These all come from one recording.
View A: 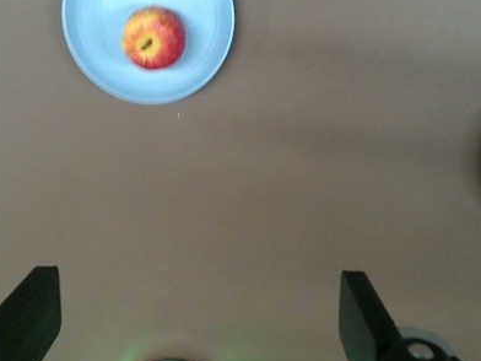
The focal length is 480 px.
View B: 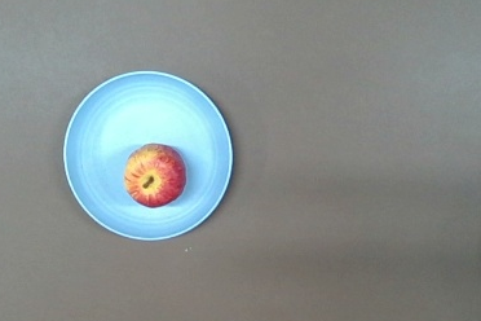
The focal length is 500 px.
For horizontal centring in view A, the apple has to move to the right.
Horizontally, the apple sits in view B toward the left.
